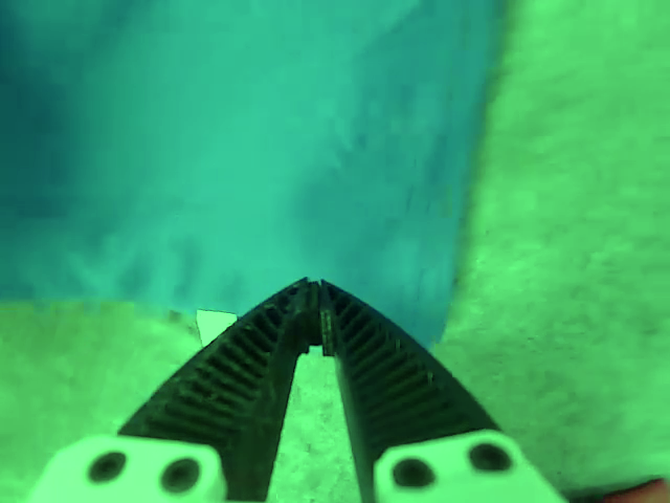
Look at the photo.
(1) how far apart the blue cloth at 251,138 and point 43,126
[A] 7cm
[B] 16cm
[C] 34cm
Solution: A
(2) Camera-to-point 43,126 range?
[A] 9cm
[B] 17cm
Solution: B
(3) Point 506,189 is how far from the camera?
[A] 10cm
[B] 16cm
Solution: B
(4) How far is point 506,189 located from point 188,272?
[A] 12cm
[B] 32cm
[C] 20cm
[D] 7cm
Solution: A
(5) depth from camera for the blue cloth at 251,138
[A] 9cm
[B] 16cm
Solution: B
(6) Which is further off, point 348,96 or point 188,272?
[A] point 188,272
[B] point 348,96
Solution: A
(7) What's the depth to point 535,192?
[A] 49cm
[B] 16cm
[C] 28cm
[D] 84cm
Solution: B
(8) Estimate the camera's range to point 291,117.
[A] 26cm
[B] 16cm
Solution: B
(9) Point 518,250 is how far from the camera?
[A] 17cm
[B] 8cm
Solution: A
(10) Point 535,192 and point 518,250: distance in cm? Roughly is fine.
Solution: 2cm
